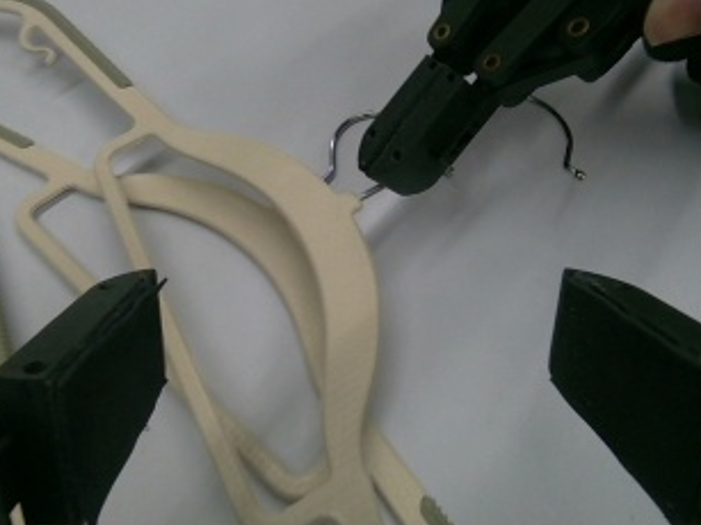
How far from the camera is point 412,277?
0.187m

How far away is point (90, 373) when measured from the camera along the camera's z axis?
6.6 centimetres

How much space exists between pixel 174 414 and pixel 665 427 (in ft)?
0.424

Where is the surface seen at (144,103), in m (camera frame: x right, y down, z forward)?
(-0.090, -0.070, 0.210)

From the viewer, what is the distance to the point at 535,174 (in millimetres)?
219

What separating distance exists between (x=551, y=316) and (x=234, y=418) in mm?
117

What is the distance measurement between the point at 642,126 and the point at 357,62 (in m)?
0.136

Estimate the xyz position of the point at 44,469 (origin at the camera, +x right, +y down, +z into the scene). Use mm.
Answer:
(-40, 27, 60)

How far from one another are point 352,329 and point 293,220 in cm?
4.2

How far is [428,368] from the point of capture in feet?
0.556

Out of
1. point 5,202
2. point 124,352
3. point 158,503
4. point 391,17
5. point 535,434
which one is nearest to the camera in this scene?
point 124,352

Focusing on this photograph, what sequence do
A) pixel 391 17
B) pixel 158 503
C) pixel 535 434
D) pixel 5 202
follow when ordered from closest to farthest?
pixel 158 503
pixel 535 434
pixel 5 202
pixel 391 17

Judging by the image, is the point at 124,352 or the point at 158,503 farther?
the point at 158,503

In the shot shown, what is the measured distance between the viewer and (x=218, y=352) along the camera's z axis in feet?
0.539

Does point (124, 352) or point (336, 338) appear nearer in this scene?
point (124, 352)

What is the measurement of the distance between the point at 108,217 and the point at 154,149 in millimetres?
38

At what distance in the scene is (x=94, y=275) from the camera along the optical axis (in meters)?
0.174

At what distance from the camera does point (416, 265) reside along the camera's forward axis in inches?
7.46

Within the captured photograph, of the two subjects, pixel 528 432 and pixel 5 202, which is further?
pixel 5 202

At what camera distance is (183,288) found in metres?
0.175

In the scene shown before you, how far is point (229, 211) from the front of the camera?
0.191m

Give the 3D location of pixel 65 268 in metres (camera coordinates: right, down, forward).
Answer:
(-0.105, 0.002, 0.172)

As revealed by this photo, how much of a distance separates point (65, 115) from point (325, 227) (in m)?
0.139
